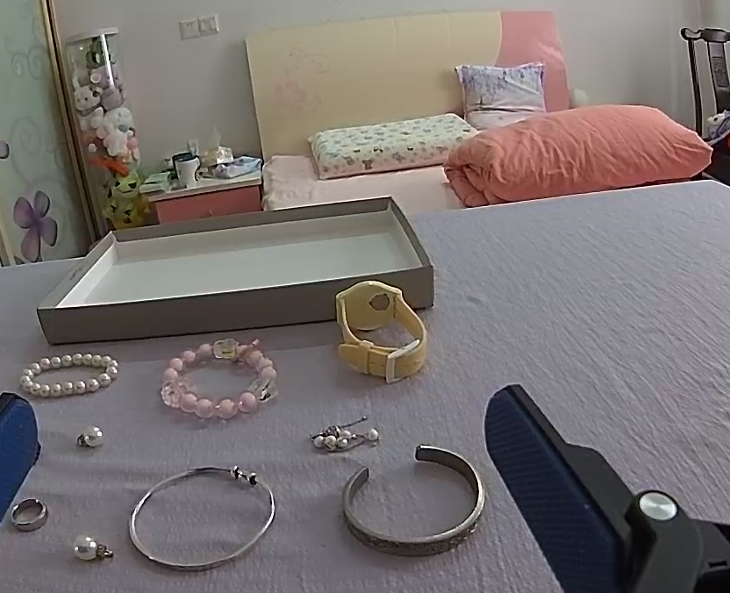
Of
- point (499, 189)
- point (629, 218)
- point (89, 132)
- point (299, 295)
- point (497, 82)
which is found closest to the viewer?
point (299, 295)

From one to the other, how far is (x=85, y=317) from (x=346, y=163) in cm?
164.3

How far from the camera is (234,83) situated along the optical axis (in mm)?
2221

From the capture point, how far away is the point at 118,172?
2130 millimetres

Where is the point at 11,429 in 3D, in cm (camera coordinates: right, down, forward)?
(-6.8, 2.9, 8.9)

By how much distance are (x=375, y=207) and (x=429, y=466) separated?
37.2 centimetres

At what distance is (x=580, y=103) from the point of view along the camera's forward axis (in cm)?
240.1

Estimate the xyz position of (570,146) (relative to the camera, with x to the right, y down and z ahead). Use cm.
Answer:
(54.0, -36.5, 128.3)

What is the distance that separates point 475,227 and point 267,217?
0.754 feet

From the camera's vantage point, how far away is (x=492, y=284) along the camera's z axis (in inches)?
17.68

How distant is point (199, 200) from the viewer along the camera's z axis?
2079 millimetres

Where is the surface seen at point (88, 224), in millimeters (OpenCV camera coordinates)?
(-1303, -330, 2310)

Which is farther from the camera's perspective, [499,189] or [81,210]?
[81,210]

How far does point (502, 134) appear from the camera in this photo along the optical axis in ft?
4.657

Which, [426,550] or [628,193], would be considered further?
[628,193]

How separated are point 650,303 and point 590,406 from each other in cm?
14.5

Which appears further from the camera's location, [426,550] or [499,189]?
[499,189]

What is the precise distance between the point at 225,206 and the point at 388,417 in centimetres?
192.5

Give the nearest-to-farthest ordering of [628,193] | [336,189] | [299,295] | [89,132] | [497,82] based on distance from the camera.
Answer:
[299,295], [628,193], [336,189], [89,132], [497,82]

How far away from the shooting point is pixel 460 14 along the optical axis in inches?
86.42

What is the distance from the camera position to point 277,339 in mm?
396

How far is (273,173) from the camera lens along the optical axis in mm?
2093

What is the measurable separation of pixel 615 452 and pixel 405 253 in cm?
29.9
